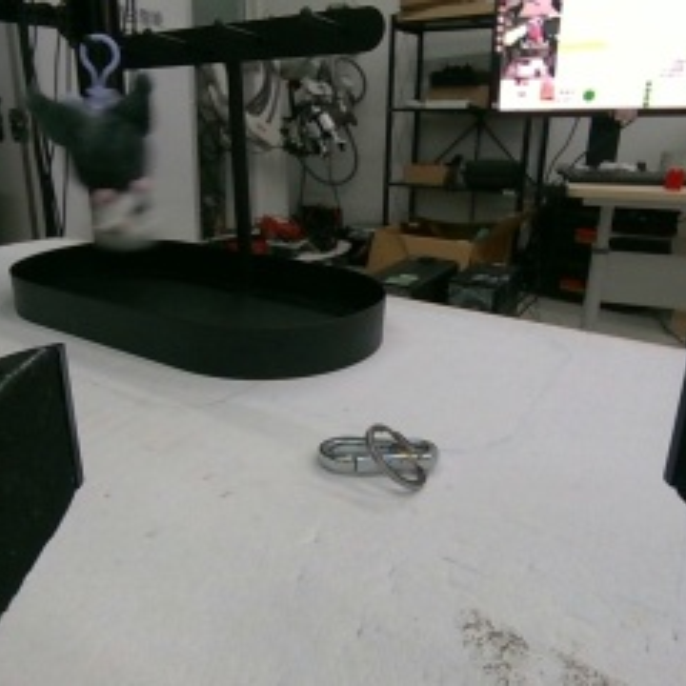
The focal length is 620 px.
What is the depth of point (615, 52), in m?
1.516
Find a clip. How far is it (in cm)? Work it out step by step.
Pixel: (378, 453)
Edges: (325, 440), (433, 465)
Size in the image = sqrt((433 - 325)^2 + (465 - 440)^2) = 111 px
Physical size: about 4.7 cm
Distance from the camera = focal length * physical size / size in the image = 620 * 4.7 / 111 = 26.3 cm
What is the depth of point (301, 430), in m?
0.290
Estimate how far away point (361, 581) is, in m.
0.196
